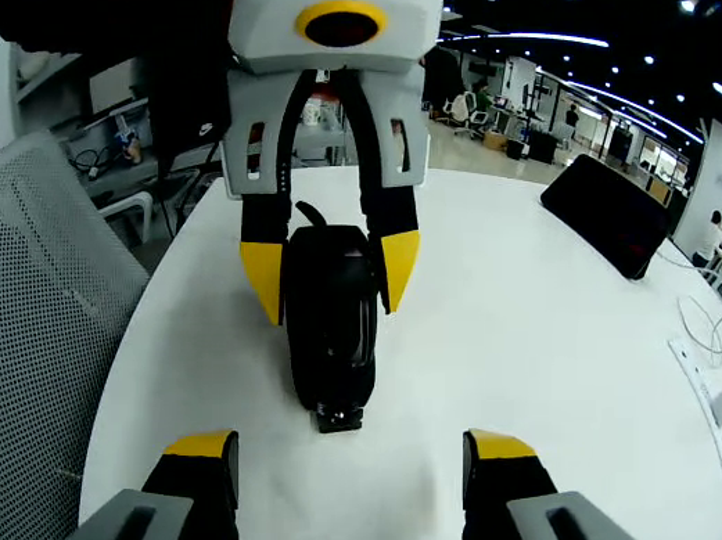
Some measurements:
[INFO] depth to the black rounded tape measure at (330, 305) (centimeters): 12.7
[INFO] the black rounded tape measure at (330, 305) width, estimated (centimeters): 4.3
